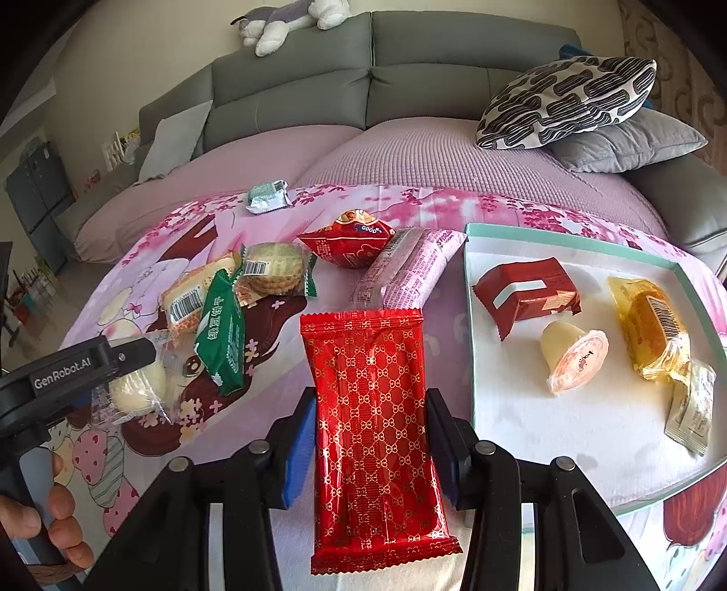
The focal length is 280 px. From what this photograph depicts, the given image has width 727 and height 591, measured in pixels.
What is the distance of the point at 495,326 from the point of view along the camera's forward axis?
18.5 cm

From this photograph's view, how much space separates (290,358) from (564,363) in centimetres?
17.8

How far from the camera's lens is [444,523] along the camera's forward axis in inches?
3.26

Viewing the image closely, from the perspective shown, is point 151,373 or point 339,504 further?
point 151,373

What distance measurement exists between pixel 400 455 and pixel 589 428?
131 millimetres

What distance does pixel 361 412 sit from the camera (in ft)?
0.35

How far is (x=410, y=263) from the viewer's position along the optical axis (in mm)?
182

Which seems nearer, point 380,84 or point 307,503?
point 307,503

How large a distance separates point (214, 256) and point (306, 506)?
272 millimetres

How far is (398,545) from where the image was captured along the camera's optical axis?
0.07m

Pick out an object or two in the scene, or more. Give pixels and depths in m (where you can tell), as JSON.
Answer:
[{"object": "yellow packet", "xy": [650, 328]}, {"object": "red gold-patterned packet", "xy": [373, 418], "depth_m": 0.106}, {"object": "teal-rimmed tray", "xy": [478, 364]}, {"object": "jelly cup", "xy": [575, 357], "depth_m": 0.127}, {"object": "dark red wrapper", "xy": [527, 291], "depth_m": 0.170}]

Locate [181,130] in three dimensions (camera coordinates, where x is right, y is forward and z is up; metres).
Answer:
(-0.834, 0.817, 0.854)

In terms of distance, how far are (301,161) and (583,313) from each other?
24.23 inches

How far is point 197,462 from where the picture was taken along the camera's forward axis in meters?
0.15

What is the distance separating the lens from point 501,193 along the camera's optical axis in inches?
12.64

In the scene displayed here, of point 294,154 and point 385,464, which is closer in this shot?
point 385,464

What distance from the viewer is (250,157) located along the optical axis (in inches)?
23.72

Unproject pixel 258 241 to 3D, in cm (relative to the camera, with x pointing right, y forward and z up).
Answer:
(-12.4, 29.0, 9.0)
